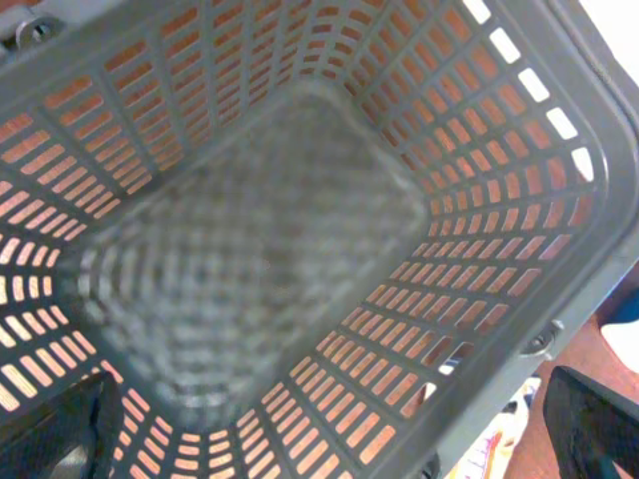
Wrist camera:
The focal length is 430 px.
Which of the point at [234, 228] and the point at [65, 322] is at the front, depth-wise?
point at [65, 322]

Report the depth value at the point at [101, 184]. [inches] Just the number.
14.1

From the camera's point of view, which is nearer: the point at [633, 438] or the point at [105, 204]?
point at [633, 438]

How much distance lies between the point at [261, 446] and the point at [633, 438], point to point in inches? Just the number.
13.2

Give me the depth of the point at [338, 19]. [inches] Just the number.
15.0

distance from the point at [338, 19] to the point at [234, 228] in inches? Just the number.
8.8

